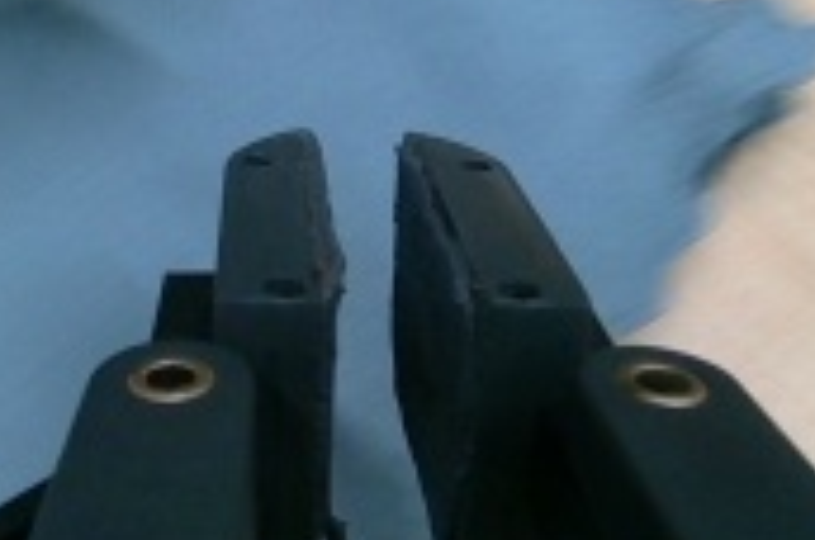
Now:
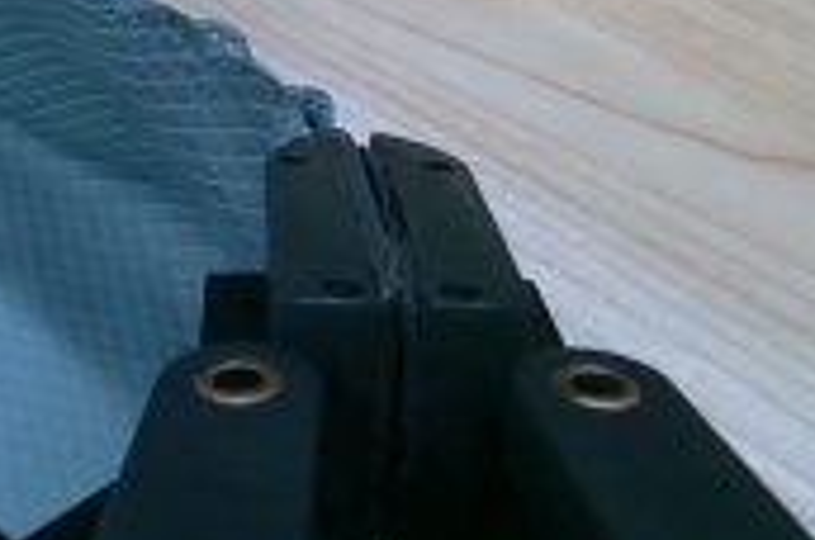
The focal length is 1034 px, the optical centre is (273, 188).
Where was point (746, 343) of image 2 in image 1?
out of view
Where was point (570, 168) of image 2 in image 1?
out of view
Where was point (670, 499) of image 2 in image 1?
on the gripper
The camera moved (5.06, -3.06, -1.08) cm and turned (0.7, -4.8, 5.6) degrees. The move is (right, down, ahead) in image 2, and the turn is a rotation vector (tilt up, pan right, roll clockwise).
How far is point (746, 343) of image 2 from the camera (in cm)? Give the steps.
In image 1: out of view, so can't triangulate
Estimated depth ≈ 15.3 cm
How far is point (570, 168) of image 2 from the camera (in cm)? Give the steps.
In image 1: out of view, so can't triangulate
Estimated depth ≈ 17.0 cm
